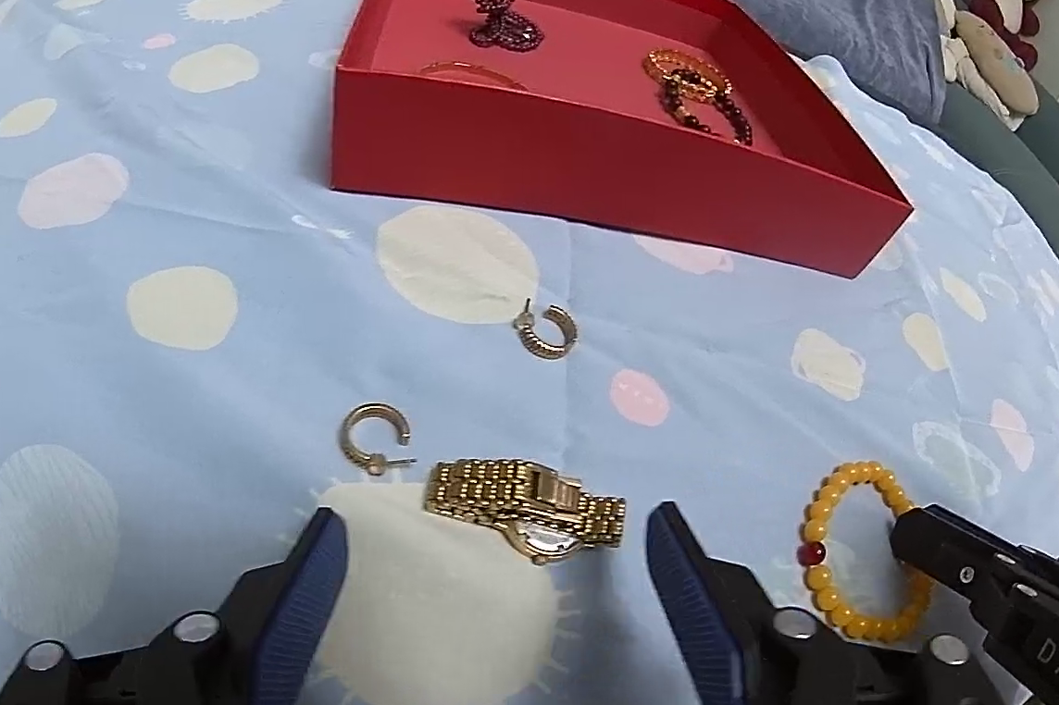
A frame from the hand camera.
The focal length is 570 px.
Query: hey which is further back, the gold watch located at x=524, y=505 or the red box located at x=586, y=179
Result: The red box, it's more distant.
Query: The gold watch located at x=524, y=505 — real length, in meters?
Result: I'd say 0.048 m.
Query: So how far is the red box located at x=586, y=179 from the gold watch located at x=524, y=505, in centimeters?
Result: Best guess: 11.5 cm.
